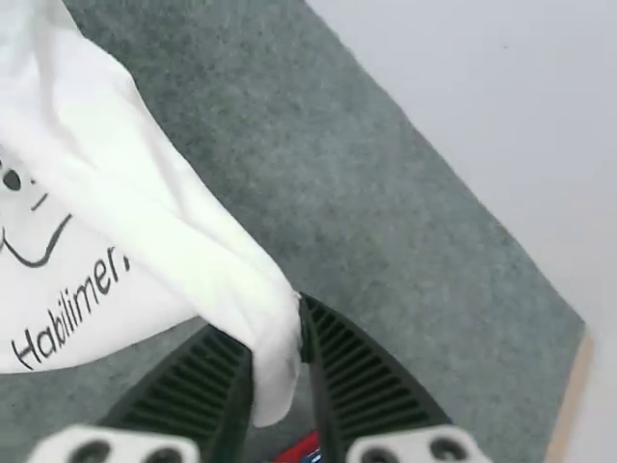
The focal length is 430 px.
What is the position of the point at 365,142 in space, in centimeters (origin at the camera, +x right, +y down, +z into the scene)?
(4.7, -8.8, 42.6)

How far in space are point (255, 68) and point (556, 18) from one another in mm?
238

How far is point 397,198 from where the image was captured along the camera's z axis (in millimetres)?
436

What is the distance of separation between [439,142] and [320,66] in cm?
15.0

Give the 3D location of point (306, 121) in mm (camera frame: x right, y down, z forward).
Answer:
(-11, -101, 396)

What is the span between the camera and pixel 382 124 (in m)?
0.439

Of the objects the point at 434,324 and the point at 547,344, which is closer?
the point at 434,324

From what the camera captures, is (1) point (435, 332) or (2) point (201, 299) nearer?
(2) point (201, 299)

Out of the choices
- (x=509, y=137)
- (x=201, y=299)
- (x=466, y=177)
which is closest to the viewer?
(x=201, y=299)

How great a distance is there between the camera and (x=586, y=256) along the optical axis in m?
0.477

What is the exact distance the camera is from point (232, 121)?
14.21 inches

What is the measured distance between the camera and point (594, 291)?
51.4 cm

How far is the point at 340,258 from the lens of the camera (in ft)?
1.291

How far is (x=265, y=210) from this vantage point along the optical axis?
364 mm

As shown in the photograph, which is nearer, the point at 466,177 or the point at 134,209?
the point at 134,209

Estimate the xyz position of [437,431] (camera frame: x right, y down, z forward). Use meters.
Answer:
(0.021, 0.035, 0.076)

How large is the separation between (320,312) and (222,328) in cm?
2.8

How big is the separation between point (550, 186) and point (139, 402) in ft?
1.472

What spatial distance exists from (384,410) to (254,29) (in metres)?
0.371

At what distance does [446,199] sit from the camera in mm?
470

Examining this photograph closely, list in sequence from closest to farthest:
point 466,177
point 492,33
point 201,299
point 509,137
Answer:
point 201,299
point 492,33
point 509,137
point 466,177

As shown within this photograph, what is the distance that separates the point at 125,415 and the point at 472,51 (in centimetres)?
39.0

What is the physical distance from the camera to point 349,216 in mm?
404
